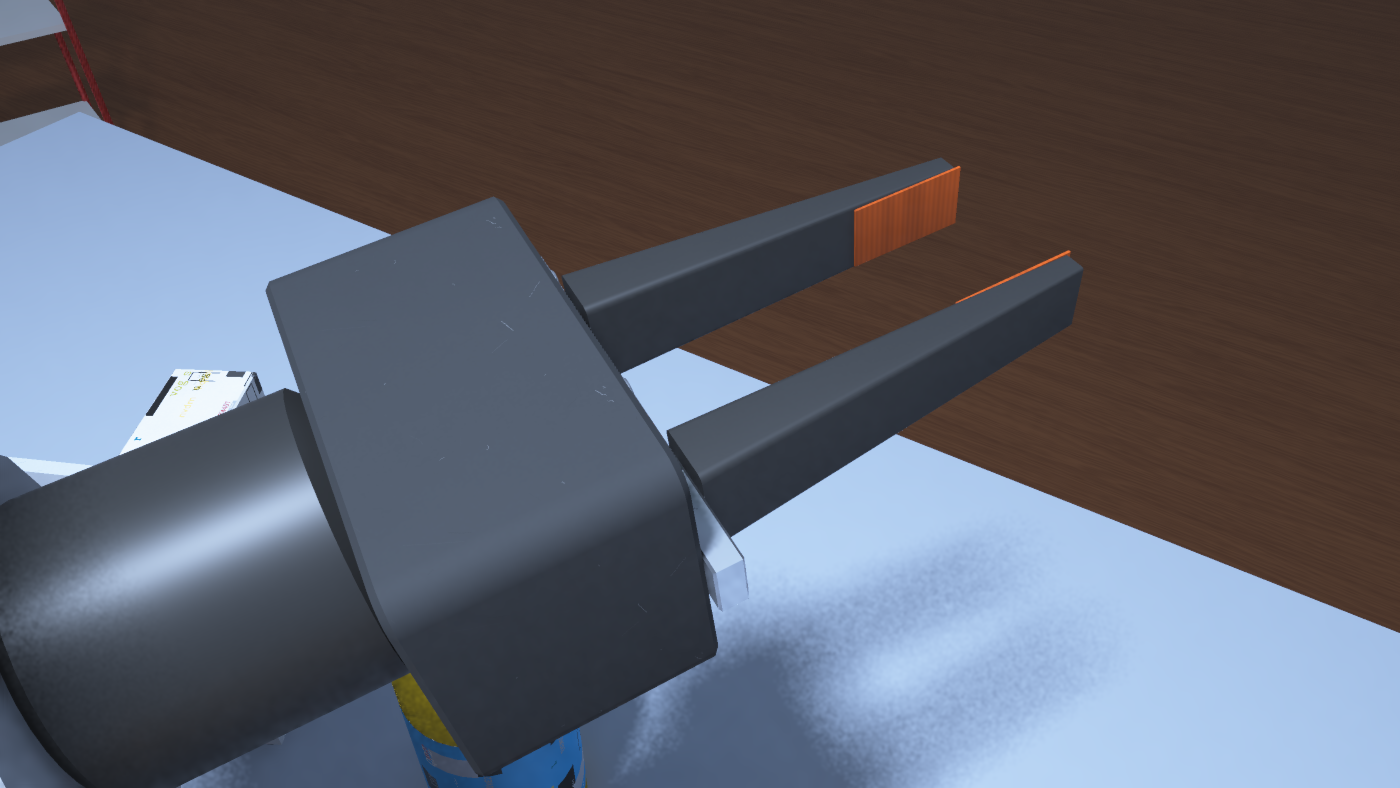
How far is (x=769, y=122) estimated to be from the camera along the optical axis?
7.462ft

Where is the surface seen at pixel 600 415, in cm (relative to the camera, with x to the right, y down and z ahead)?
(-1.6, 0.3, 16.3)

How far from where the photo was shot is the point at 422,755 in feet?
1.326

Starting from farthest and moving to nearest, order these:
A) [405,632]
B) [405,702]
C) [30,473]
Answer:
[30,473]
[405,702]
[405,632]

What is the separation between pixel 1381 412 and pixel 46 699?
6.026 feet

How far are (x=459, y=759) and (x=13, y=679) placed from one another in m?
0.257

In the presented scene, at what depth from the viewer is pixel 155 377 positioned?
699 mm

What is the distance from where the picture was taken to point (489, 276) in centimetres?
18.9

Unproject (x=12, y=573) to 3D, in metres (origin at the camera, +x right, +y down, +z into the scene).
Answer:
(-0.104, 0.027, 0.155)

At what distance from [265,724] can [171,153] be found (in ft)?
2.950

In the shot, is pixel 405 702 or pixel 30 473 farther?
pixel 30 473

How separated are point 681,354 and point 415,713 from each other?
384mm

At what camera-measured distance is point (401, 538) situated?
0.492 feet

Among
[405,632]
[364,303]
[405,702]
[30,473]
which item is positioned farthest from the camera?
[30,473]

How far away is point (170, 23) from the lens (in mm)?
2655

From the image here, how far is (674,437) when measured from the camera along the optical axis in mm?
182

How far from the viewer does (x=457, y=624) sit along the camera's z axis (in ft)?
0.490

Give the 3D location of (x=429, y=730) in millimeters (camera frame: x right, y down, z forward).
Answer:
(-100, 125, 381)

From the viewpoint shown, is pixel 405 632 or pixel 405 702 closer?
pixel 405 632

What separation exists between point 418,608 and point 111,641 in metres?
0.050

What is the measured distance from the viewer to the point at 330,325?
18.4cm
